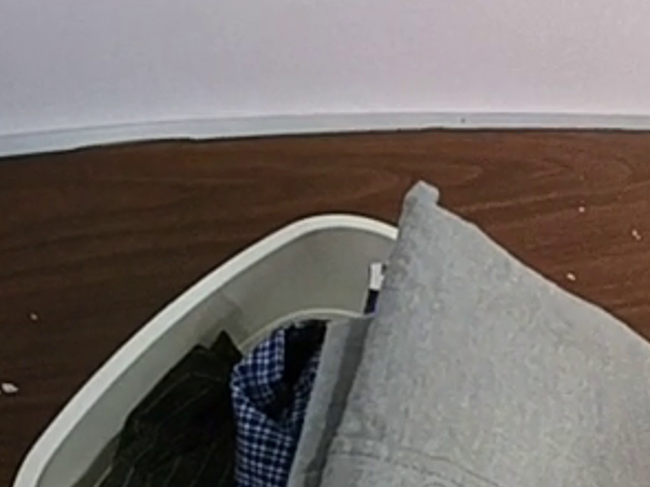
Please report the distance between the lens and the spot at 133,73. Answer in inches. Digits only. 19.6
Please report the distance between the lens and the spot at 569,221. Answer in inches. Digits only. 23.7
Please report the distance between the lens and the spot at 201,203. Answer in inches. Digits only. 19.2
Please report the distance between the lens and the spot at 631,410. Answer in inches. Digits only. 12.3
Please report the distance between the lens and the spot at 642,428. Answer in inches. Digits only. 12.1
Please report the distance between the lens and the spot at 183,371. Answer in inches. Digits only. 13.8
